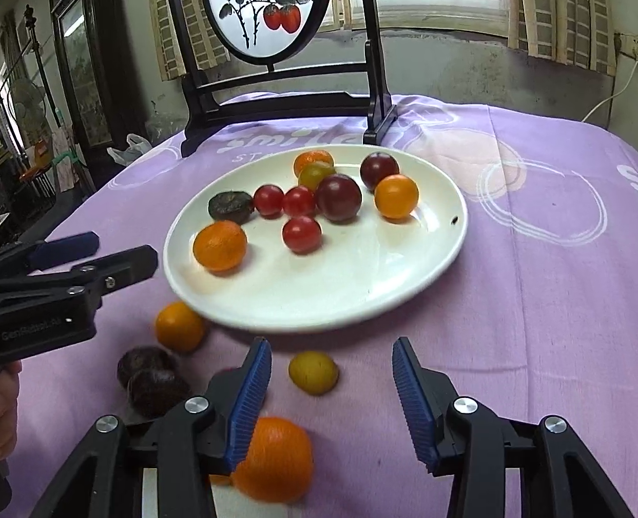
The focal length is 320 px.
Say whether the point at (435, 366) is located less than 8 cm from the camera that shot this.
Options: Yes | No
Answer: No
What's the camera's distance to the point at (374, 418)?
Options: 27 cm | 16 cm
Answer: 16 cm
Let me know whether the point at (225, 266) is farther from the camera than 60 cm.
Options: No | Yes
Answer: No
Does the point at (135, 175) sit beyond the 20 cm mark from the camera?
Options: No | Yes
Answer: Yes
